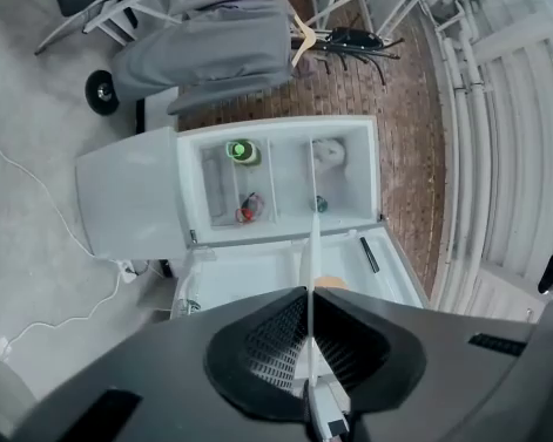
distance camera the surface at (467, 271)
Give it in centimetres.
101.4
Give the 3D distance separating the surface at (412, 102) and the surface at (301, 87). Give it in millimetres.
926
